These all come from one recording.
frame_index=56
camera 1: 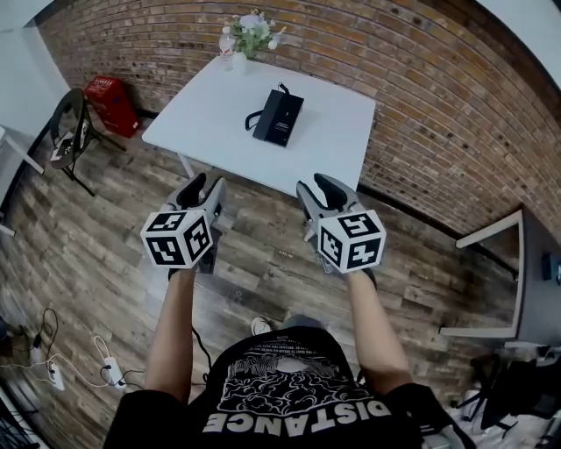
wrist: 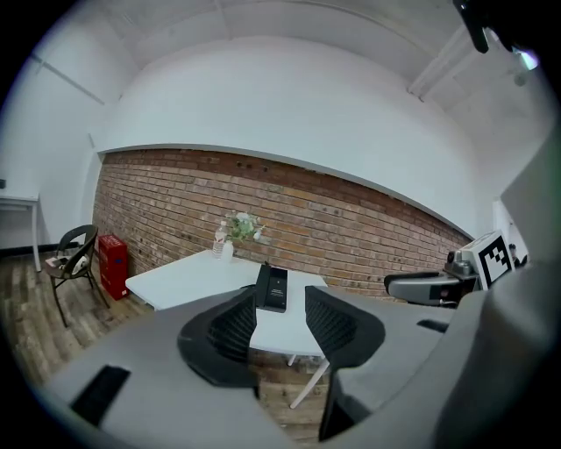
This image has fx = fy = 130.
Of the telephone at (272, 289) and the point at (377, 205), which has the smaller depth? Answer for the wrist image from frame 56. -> telephone at (272, 289)
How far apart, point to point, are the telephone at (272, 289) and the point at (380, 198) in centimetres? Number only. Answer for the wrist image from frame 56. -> 98.3
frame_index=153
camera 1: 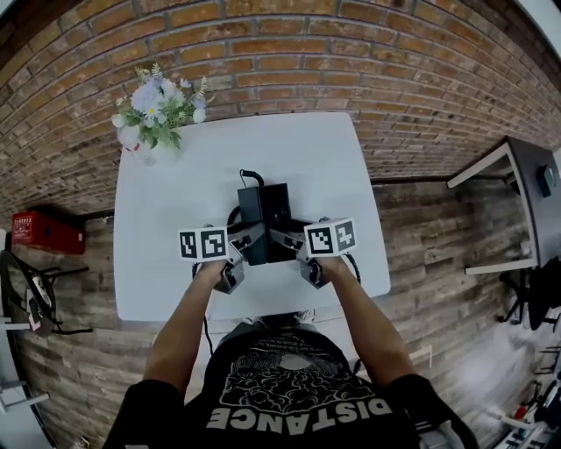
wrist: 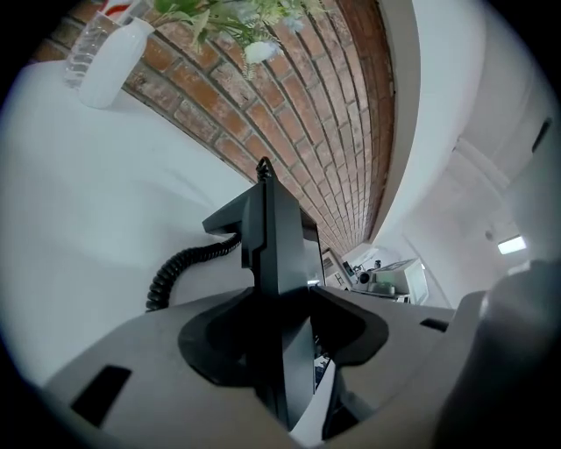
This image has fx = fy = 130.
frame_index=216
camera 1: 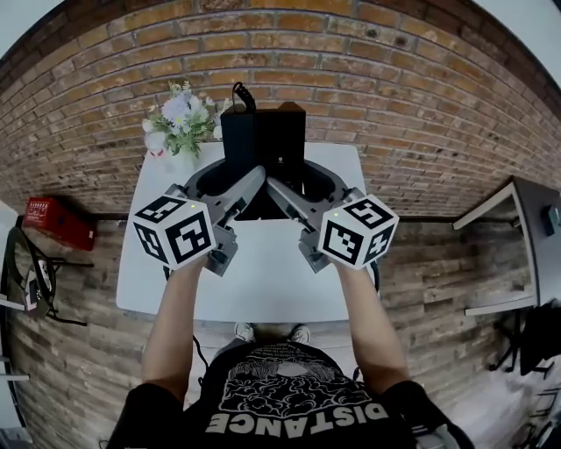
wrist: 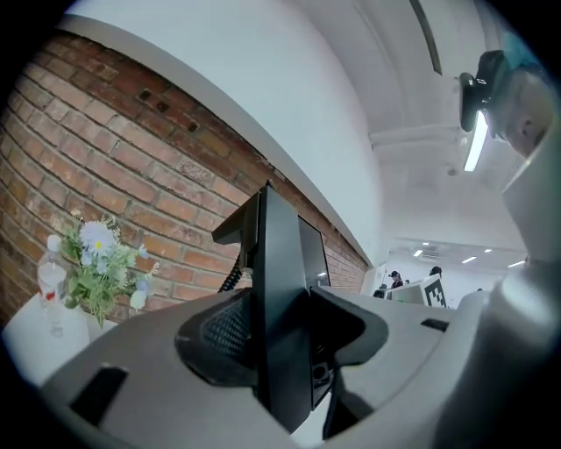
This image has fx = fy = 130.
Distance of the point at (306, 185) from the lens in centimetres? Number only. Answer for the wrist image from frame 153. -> 55.8
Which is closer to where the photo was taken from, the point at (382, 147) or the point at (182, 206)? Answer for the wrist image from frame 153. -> point at (182, 206)
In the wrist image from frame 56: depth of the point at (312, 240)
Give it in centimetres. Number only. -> 85.9
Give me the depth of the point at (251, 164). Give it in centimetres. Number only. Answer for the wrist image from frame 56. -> 86.1
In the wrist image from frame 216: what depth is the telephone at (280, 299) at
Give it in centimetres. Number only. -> 7.9
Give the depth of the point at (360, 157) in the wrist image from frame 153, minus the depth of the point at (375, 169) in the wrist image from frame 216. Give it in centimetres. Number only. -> -93.3
